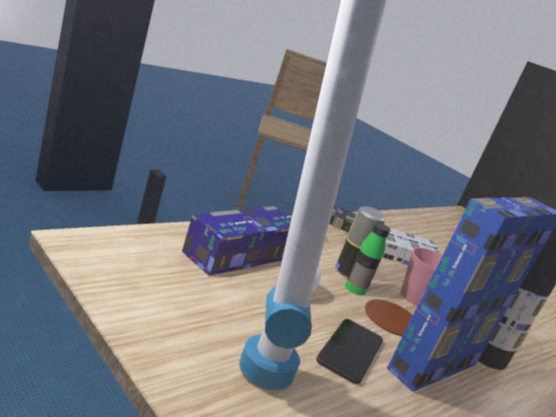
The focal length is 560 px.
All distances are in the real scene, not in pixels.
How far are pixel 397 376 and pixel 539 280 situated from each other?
0.889ft

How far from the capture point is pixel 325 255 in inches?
44.42

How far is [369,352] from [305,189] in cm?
34.1

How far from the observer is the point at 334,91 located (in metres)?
0.580

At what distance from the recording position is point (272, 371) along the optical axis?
69.3 cm

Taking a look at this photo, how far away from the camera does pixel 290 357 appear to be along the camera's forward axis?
2.383 ft

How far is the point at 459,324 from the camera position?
0.786 m

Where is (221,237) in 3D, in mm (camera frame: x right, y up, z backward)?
(-90, -45, -885)

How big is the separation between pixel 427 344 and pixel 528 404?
0.758 ft

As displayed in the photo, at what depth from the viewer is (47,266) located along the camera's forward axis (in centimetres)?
82.1

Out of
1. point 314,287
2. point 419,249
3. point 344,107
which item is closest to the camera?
point 344,107

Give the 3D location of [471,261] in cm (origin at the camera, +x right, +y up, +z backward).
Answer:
(25.2, -6.8, -73.3)

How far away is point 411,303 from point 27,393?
1.071m

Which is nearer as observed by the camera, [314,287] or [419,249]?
[314,287]

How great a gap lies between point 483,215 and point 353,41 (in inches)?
11.91

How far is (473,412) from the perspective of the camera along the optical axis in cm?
80.8

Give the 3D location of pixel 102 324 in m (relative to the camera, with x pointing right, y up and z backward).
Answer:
(-0.226, -0.150, -0.718)

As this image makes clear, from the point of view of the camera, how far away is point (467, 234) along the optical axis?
2.416 feet

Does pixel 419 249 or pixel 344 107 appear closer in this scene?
pixel 344 107

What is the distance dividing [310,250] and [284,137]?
2.315 m

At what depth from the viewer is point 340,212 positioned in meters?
1.307

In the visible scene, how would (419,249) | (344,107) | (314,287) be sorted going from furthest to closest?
(419,249)
(314,287)
(344,107)
